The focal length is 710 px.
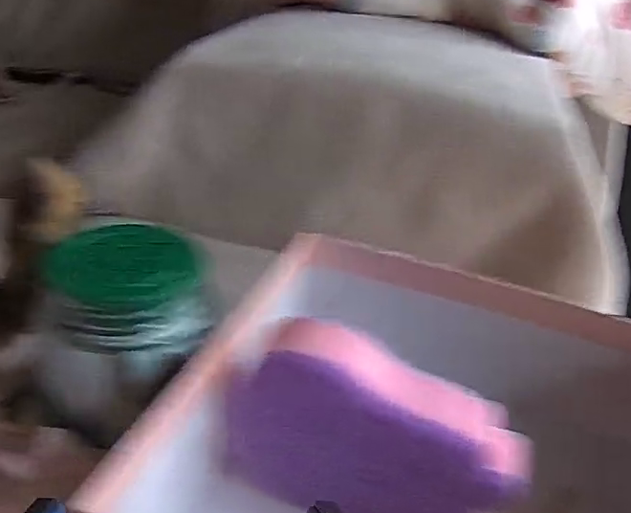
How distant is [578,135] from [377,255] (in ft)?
0.482

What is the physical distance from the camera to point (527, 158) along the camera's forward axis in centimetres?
37.4

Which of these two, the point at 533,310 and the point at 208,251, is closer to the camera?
the point at 533,310

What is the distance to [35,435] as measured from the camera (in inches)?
9.85

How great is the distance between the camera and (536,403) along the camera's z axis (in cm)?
32.9

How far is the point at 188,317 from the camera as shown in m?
0.266

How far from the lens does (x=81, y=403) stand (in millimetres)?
255

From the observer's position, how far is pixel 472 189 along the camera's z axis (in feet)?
1.279

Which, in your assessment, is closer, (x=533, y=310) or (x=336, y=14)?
(x=533, y=310)

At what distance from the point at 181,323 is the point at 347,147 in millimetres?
176

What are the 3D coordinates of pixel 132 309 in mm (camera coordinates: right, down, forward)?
(-66, 19, 251)

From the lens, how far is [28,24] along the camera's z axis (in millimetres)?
1035

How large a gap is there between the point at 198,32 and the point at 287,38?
23.19 inches

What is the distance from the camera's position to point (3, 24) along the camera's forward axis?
104.2cm

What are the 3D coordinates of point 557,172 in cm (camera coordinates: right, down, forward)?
(13.2, -4.7, 37.1)

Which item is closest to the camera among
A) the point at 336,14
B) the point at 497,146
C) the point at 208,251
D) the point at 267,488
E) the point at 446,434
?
the point at 446,434

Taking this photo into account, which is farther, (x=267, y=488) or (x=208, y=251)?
(x=208, y=251)

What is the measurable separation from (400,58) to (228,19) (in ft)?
1.150

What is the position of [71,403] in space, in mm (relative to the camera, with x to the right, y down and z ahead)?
(-93, 56, 257)

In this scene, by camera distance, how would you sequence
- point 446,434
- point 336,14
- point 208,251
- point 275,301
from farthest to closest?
1. point 336,14
2. point 208,251
3. point 275,301
4. point 446,434

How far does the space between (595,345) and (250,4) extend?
50.8 centimetres

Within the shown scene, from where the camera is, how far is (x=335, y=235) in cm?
42.4

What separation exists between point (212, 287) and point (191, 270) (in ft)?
0.439
